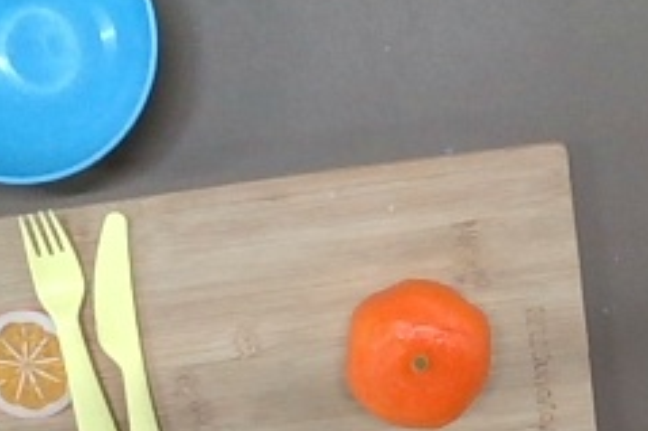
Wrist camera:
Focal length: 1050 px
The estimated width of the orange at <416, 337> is 6.8 centimetres.
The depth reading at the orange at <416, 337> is 49.9 centimetres.
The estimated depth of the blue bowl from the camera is 52.0 centimetres.
